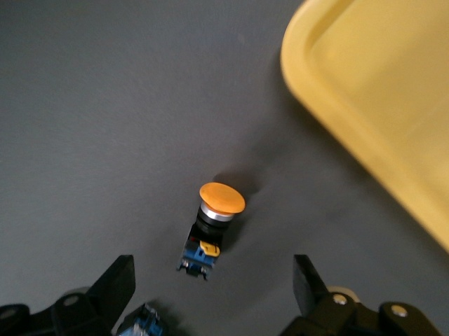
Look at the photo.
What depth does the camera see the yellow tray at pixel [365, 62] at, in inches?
Approx. 7.7 in.
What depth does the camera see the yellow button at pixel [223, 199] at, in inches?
Approx. 8.4 in.
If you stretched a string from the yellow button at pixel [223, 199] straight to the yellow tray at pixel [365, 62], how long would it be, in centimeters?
Approx. 14.6 cm.
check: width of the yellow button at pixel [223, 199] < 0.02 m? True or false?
False.
